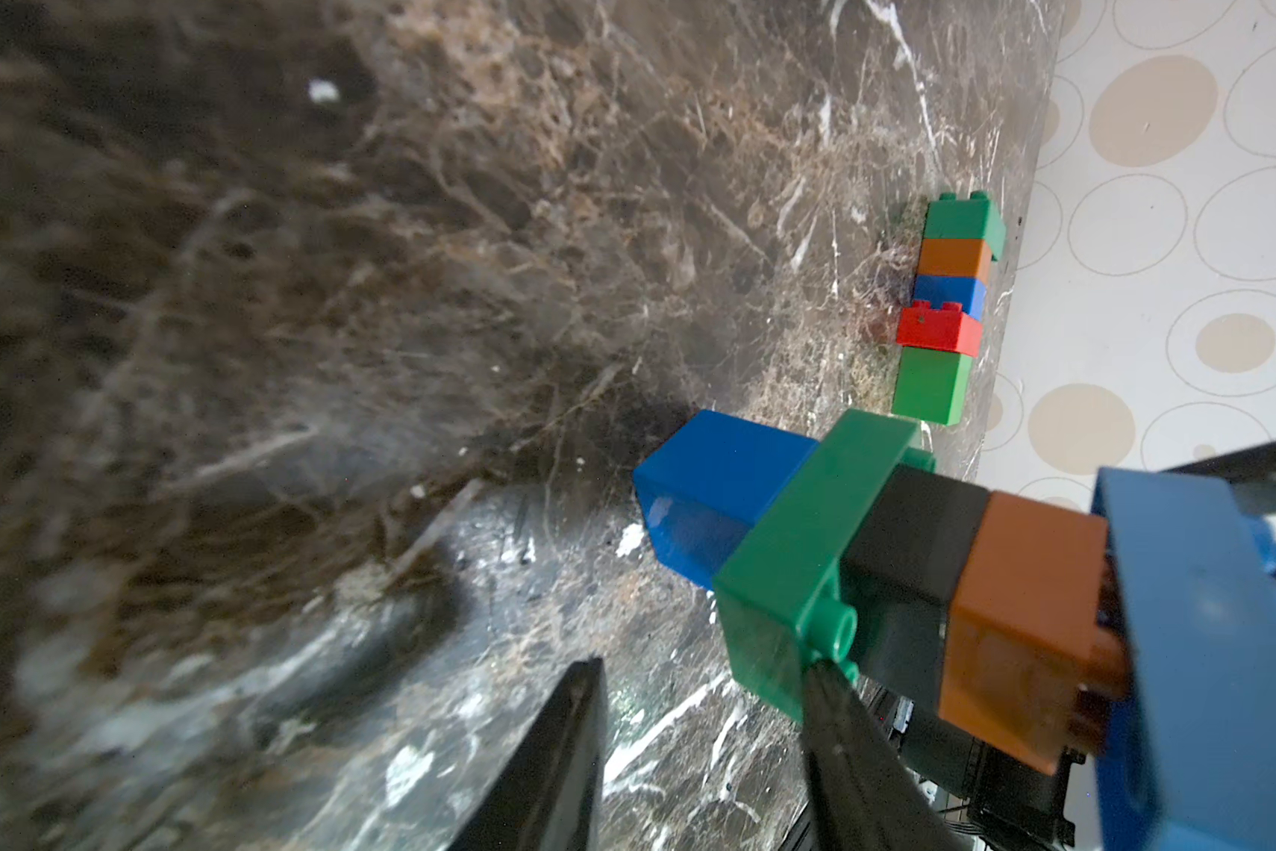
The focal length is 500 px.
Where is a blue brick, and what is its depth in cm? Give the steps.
Position in the image: (718, 472)
Endpoints: (655, 551), (753, 423)
Size in the image = sqrt((753 - 655)**2 + (551 - 423)**2) = 161 px
True size ~ 4.3 cm
Distance = focal length * true size / size in the image = 500 * 4.3 / 161 = 13.4 cm
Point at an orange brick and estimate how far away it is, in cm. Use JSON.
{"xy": [957, 258], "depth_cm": 27.9}
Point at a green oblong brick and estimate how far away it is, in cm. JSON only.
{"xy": [783, 610], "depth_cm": 9.0}
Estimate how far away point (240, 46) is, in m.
0.06
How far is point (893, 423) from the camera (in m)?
0.12
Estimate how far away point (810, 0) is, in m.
0.16
